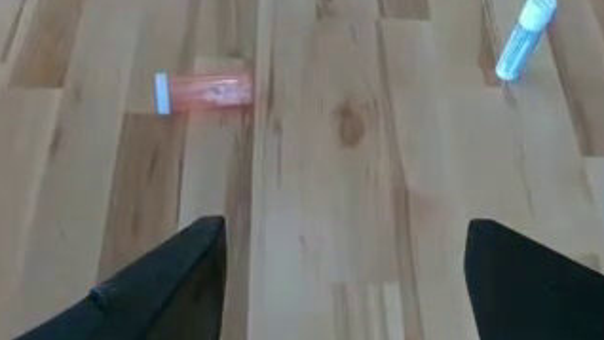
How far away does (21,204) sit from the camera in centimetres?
37.9

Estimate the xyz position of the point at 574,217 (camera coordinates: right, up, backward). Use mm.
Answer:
(175, -30, -394)

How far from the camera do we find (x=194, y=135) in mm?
409

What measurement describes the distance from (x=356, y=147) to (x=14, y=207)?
0.718 ft

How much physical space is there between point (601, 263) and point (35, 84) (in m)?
0.390

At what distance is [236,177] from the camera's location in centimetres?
39.6

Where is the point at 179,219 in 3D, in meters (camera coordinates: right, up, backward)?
(-0.075, -0.030, -0.381)

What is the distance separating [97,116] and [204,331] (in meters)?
0.352

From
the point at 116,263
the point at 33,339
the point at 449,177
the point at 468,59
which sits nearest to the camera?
the point at 33,339

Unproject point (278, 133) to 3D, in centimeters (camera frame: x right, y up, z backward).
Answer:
(-1.6, 2.5, -41.4)

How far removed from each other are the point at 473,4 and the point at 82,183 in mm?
322

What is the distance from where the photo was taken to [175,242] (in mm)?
93

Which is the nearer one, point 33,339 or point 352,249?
point 33,339

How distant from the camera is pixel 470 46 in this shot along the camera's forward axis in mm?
460

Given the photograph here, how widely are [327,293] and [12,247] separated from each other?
0.188 meters

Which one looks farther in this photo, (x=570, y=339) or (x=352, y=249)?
(x=352, y=249)

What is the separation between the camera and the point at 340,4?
1.556 ft

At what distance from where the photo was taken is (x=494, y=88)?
442 mm

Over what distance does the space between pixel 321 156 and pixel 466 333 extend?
0.140 meters

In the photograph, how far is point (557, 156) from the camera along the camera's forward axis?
0.416m

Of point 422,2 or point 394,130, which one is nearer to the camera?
point 394,130

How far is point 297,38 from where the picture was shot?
45.5 cm

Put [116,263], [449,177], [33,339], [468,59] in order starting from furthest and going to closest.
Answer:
[468,59], [449,177], [116,263], [33,339]
